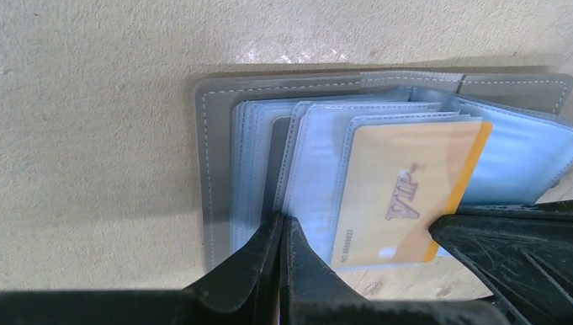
point x=160, y=166 depth (from camera)	132mm
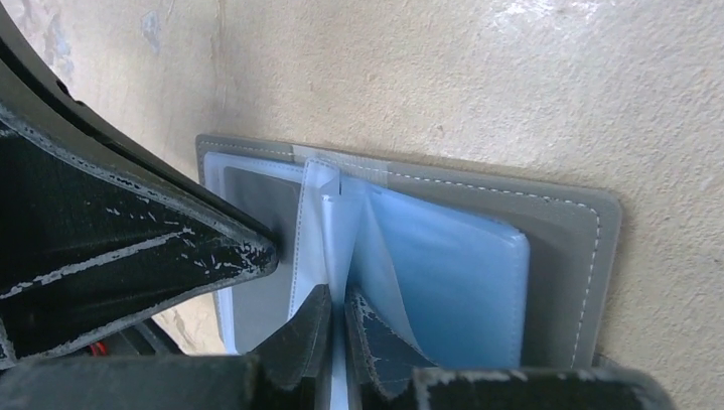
point x=473, y=50 depth (from camera)	108mm
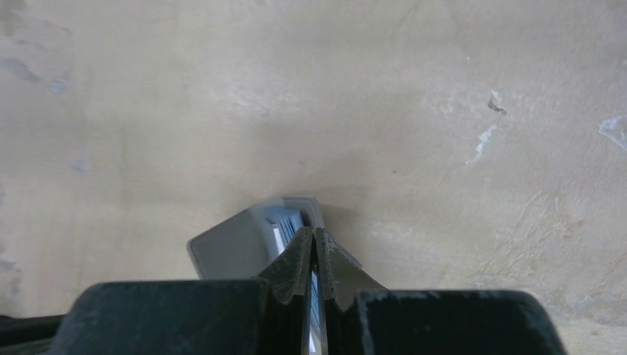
point x=230, y=41 depth (from camera)	233mm
